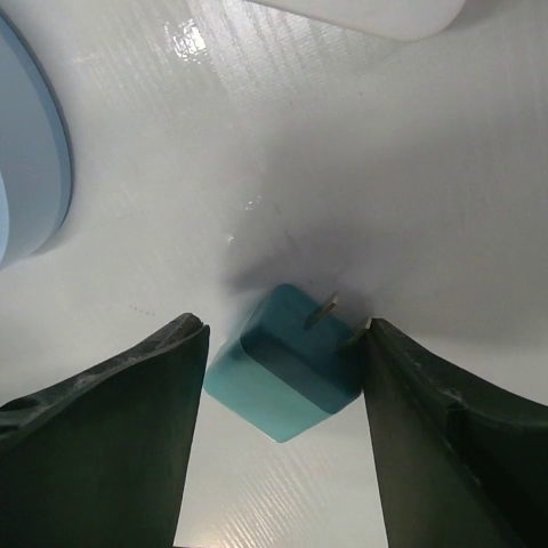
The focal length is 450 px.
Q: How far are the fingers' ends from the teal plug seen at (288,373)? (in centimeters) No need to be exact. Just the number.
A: 2
